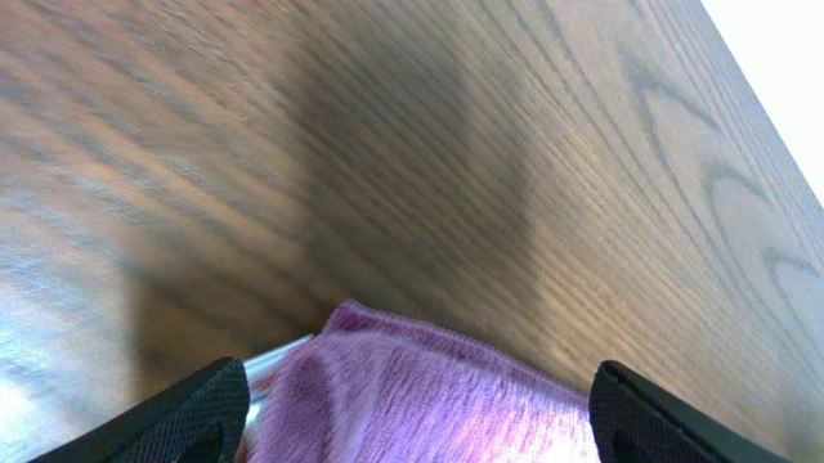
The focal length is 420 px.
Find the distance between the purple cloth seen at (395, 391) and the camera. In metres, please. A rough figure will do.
Close to 0.15 metres.
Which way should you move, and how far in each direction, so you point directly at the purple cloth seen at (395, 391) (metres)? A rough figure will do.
Move 0.01 metres to the left and 0.04 metres down.
